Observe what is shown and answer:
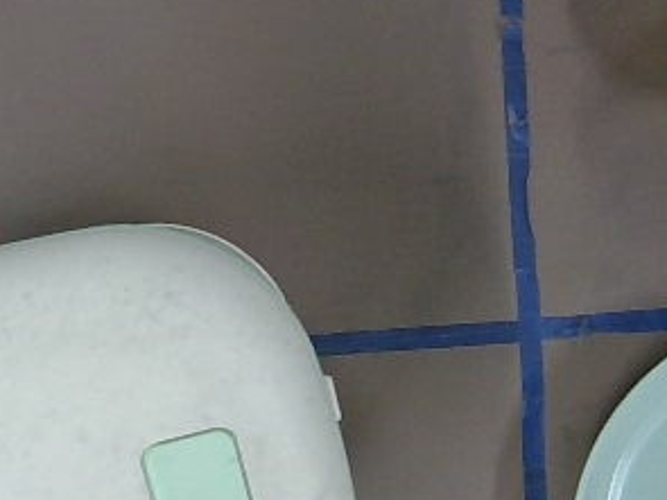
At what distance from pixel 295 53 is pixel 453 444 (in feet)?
0.612

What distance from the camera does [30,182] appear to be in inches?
17.81

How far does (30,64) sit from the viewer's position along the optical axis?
0.450 metres

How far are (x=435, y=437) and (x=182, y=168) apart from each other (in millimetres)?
164

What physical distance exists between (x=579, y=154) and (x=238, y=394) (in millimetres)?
240

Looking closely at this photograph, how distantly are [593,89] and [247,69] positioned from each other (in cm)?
15.0

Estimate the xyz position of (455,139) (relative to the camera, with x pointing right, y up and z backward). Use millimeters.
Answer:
(53, 48, -462)

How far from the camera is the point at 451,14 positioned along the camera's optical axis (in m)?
0.460

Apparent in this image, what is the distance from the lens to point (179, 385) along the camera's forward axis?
0.917ft

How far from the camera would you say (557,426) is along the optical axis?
0.472 meters

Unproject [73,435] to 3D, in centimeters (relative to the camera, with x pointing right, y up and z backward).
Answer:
(-7.0, -5.0, -27.7)

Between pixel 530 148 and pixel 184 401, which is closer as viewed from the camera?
pixel 184 401

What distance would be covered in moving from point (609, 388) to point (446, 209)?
10.9cm

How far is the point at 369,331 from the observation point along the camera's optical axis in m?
0.465

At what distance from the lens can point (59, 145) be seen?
1.485 ft

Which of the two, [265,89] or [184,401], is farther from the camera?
[265,89]

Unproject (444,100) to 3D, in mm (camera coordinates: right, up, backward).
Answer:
(48, 64, -461)

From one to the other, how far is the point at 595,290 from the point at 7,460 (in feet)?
0.931

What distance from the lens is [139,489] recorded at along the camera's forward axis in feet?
0.913

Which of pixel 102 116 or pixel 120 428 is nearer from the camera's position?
pixel 120 428

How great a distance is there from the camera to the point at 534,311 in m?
0.469
